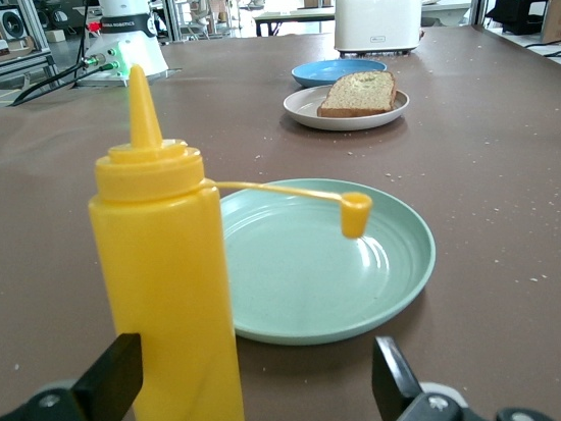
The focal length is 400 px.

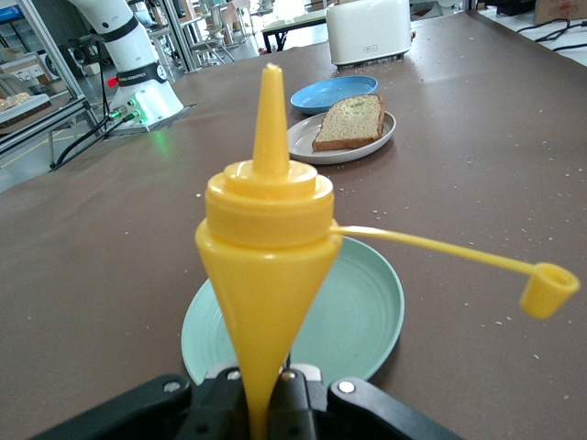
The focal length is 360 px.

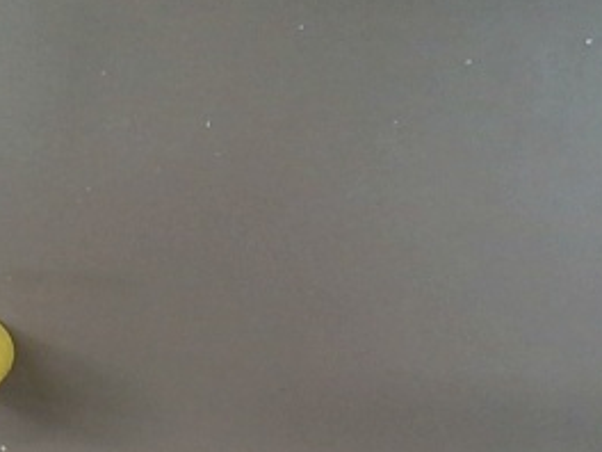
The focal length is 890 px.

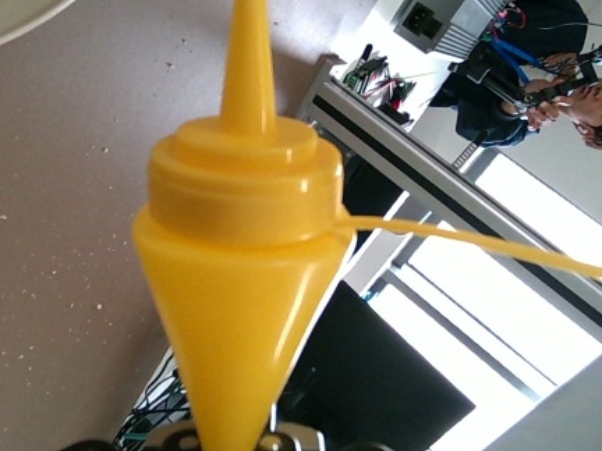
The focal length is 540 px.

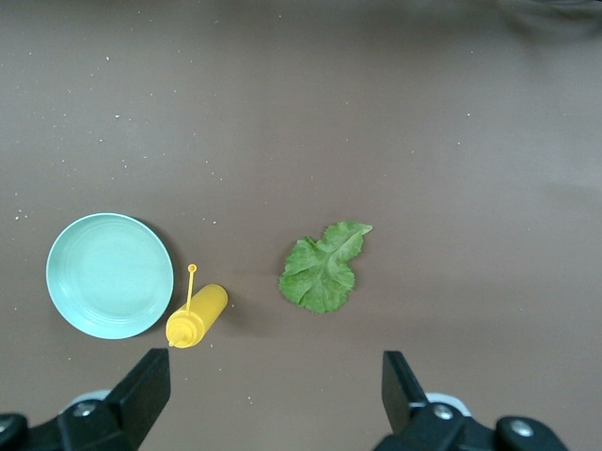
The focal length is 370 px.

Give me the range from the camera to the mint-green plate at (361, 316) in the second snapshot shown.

31.2 cm

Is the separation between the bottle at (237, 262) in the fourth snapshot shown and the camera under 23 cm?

yes

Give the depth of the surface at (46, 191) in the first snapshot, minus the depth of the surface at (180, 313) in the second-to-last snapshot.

37.0 cm

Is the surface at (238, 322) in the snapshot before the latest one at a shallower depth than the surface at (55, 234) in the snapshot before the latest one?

yes

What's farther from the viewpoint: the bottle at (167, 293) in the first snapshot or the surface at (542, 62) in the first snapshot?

the surface at (542, 62) in the first snapshot

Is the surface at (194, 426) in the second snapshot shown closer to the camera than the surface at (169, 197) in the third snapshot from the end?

yes

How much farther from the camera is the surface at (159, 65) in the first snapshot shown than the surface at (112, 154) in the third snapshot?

48.3 cm

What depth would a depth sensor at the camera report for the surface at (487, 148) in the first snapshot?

49.1 cm

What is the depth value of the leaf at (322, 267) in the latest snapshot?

57.1 cm

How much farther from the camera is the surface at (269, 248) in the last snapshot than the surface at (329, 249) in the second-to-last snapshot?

47.5 cm

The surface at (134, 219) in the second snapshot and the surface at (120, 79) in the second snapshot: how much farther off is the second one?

38.7 cm

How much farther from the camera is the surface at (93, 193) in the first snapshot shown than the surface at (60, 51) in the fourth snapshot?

20.8 cm

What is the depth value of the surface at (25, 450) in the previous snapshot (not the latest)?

59.6 cm

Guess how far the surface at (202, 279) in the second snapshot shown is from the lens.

41.1 cm

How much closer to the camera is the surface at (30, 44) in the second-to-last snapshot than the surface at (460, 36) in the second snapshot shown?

83.1 cm

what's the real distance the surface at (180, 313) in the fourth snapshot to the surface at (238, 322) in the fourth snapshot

1.1 cm

